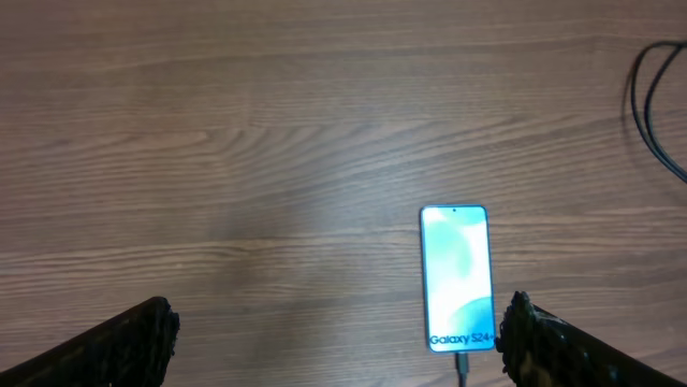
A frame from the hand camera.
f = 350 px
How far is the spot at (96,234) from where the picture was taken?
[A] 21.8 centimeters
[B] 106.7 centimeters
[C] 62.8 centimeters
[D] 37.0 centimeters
D
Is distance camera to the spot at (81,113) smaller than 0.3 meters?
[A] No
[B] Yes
A
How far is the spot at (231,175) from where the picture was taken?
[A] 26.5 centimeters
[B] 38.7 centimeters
B
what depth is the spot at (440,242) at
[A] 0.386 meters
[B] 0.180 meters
A
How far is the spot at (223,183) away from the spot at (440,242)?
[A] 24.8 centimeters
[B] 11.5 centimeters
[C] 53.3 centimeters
A
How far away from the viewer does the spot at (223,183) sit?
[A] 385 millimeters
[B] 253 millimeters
A
